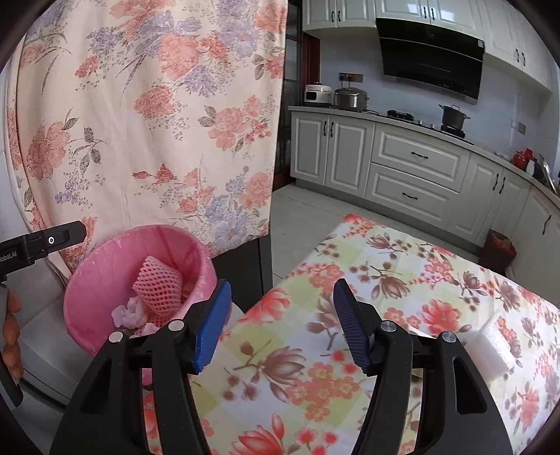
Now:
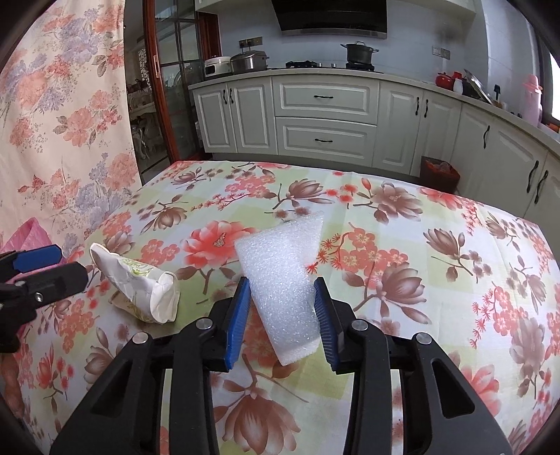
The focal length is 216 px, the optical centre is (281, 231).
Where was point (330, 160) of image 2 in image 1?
[412, 216]
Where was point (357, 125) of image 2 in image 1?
[443, 189]
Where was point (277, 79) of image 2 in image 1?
[380, 127]
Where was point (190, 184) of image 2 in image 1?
[390, 252]
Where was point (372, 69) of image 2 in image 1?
[463, 136]
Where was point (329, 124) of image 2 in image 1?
[419, 182]
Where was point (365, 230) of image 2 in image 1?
[502, 317]
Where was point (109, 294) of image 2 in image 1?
hidden
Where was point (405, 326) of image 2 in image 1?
[515, 367]
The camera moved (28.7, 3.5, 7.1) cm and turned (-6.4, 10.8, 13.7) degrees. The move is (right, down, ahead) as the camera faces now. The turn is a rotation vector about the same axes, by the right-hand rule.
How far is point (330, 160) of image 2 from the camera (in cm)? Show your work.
Match in image 1: (412, 216)
Lens distortion: too large to triangulate
Estimated depth: about 152.6 cm
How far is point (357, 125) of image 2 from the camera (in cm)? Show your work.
Match in image 1: (443, 189)
Lens distortion: too large to triangulate
Estimated depth: about 127.3 cm
